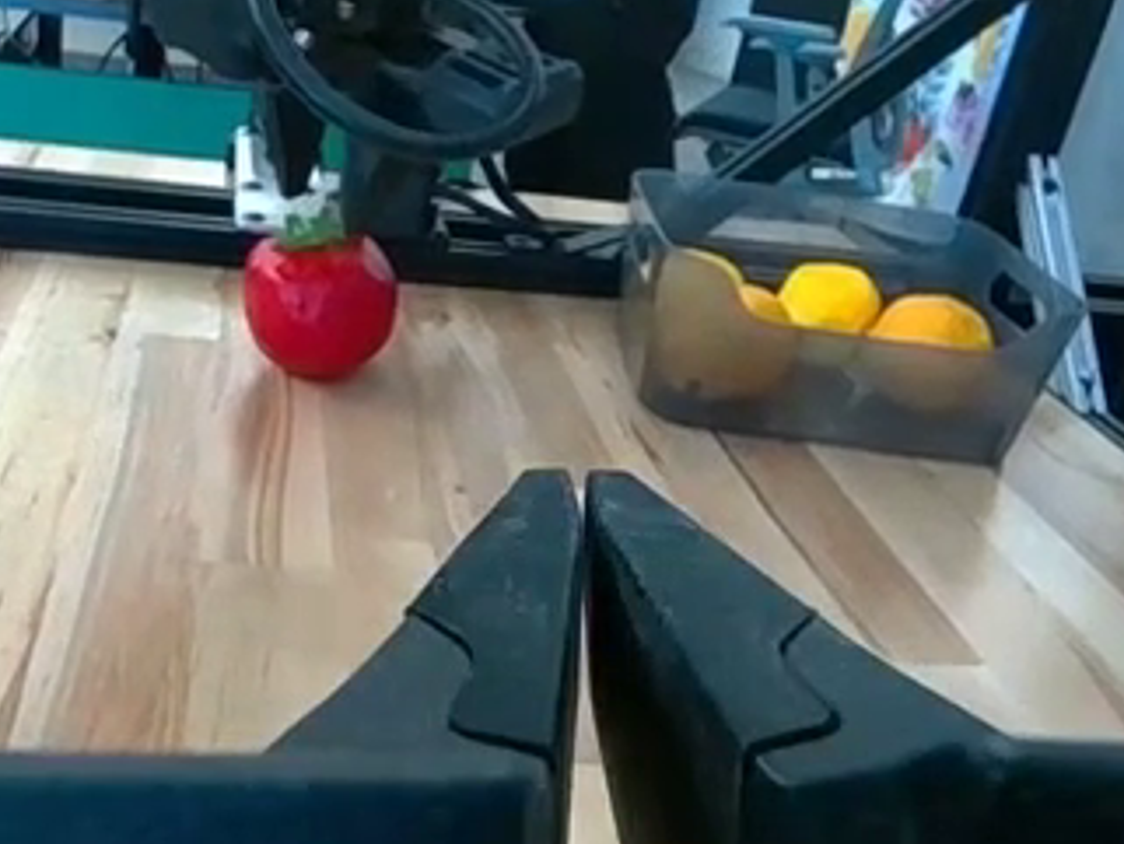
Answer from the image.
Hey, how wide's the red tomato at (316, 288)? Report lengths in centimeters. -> roughly 6.3 centimeters
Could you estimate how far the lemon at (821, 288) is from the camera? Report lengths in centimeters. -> roughly 57.2 centimeters
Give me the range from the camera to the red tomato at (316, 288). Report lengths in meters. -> roughly 0.477 meters
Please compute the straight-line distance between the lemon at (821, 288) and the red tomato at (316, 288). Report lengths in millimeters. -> roughly 258 millimeters
